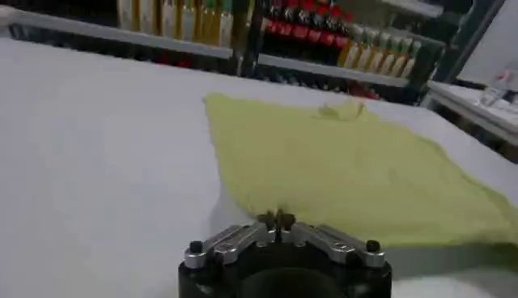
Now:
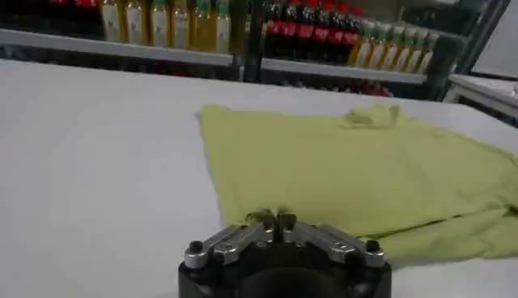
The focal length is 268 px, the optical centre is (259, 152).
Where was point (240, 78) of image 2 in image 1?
[238, 71]
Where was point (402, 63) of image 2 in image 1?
[387, 67]
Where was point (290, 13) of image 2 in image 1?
[287, 14]
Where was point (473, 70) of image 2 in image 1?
[458, 78]
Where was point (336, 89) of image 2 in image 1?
[326, 87]
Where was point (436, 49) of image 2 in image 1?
[419, 57]
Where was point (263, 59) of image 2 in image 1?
[260, 55]
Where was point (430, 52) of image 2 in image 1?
[413, 59]
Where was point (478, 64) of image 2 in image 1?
[463, 73]
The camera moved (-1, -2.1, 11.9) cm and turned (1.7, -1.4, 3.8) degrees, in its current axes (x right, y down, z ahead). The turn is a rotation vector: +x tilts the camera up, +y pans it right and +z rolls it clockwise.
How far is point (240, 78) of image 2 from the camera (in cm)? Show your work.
Same point in image 1: (238, 71)
Lens distortion: small
Without the rotation = (238, 71) rotated by (-1.7, 1.4, -3.8) degrees = (240, 81)
Parallax in y = 81 - 78 = 3 px, too small to triangulate
Depth ≈ 97.7 cm
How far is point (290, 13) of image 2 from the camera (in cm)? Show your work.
Same point in image 1: (287, 14)
Lens distortion: small
Without the rotation = (287, 14) rotated by (-1.7, 1.4, -3.8) degrees = (284, 22)
Parallax in y = 22 - 13 = 9 px, too small to triangulate
Depth ≈ 101.8 cm
